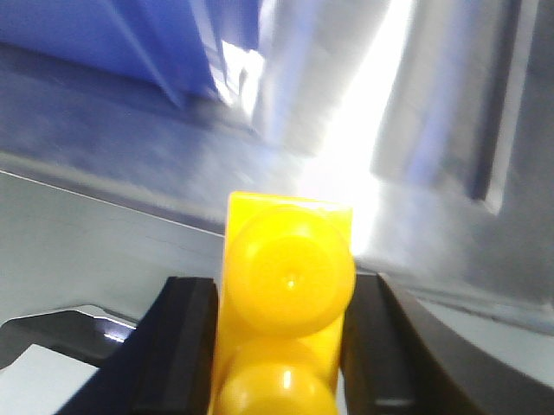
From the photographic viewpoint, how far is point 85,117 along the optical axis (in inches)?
7.67

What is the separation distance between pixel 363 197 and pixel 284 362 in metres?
0.114

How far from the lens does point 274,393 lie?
85 mm

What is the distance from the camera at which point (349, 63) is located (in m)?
0.223

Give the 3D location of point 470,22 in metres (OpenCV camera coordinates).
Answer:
(0.102, -0.092, 0.227)

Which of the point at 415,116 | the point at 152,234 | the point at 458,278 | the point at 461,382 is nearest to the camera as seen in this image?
the point at 461,382

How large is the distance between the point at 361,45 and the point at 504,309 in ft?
0.472

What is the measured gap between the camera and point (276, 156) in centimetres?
19.5

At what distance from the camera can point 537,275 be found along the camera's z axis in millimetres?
187

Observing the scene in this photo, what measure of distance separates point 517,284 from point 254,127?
0.138 meters

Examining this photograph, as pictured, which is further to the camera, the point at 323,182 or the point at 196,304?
the point at 323,182

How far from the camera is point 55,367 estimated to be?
0.735 m

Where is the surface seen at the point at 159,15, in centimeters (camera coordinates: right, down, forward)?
(-3.9, -6.1, 14.6)

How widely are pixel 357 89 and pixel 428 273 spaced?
9.8cm

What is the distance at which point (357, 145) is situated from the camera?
0.701 ft

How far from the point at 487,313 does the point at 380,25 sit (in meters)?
0.152

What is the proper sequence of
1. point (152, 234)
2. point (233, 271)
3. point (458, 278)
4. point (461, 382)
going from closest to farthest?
point (461, 382) → point (233, 271) → point (458, 278) → point (152, 234)

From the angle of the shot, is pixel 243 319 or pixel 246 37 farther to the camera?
pixel 246 37

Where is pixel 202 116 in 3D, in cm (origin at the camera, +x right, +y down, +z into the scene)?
(-3.6, -3.9, 20.9)

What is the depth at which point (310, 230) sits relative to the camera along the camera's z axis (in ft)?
0.287

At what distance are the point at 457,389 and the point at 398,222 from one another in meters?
0.128

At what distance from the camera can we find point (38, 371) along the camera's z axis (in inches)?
28.56

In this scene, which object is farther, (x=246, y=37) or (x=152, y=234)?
(x=152, y=234)
